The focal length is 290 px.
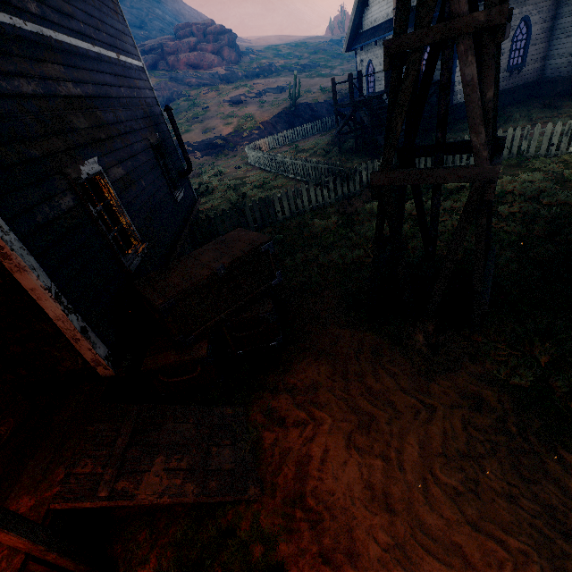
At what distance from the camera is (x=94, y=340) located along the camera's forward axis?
3619mm

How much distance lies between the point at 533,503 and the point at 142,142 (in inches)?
352

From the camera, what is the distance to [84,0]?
567cm

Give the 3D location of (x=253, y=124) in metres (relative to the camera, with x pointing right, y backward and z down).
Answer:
(-2.86, -25.05, -14.13)

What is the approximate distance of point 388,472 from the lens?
3072 mm

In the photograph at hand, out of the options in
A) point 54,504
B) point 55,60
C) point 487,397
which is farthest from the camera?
point 55,60

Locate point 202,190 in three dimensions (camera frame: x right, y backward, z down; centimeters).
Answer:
(-461, -1577, -525)

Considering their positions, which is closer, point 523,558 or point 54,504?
point 523,558

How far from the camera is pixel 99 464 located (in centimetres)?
297

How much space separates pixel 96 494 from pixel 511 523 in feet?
12.8

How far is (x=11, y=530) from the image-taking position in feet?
6.95

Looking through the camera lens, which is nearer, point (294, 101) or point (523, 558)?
point (523, 558)

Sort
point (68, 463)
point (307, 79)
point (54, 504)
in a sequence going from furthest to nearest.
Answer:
point (307, 79) → point (68, 463) → point (54, 504)

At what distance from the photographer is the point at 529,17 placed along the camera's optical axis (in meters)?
14.5

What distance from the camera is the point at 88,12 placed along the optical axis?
5.73m

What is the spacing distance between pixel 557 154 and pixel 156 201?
40.9 ft

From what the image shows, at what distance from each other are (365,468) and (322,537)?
2.49 ft

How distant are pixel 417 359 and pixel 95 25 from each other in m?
8.79

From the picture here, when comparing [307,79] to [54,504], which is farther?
[307,79]

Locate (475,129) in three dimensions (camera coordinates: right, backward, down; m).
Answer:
(2.06, -3.10, -1.70)

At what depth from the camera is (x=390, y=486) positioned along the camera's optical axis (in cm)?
298

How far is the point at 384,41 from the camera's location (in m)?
3.12

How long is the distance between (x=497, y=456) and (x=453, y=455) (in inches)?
17.3
